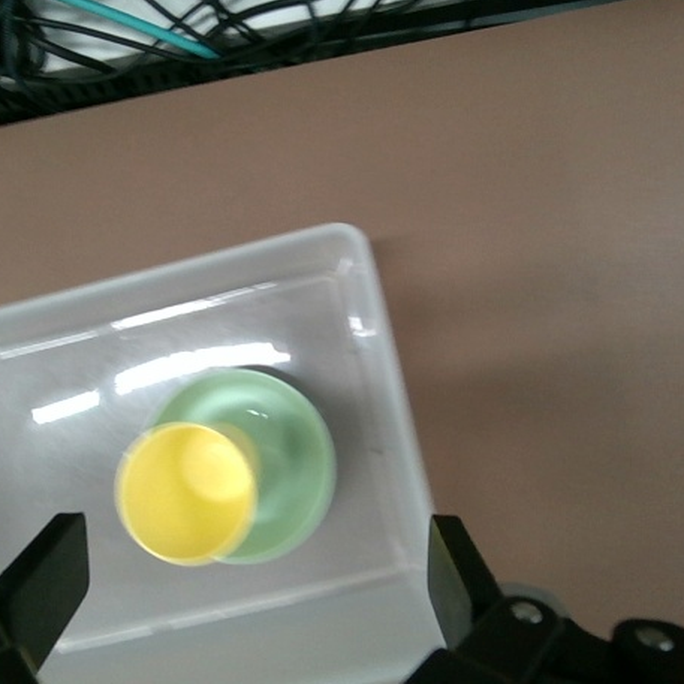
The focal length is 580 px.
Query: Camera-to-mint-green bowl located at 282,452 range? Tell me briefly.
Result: The mint-green bowl is at a depth of 405 millimeters.
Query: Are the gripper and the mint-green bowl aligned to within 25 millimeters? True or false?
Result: False
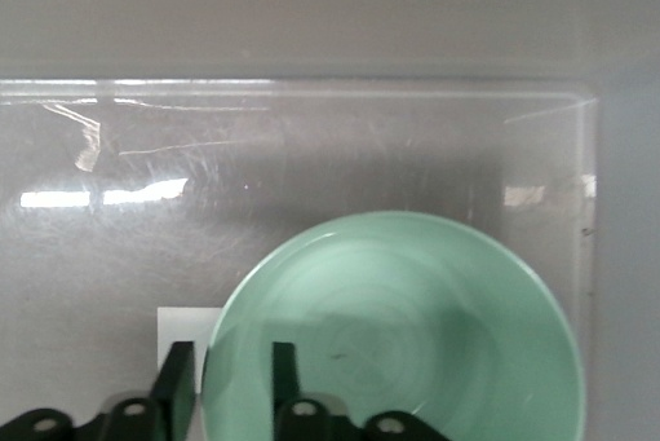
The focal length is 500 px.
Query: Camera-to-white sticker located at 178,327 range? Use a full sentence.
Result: The white sticker located at 178,327 is at a depth of 210 millimeters.
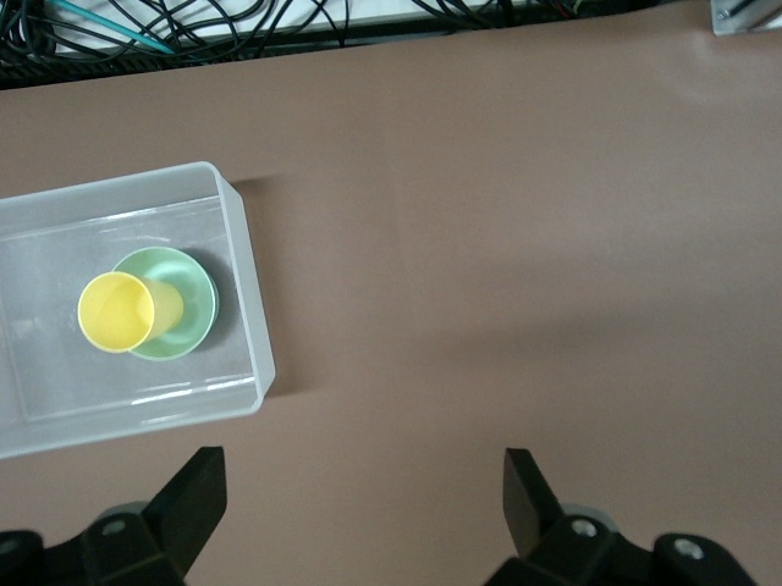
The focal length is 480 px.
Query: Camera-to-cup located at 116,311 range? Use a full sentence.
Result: The cup located at 116,311 is at a depth of 491 millimeters.
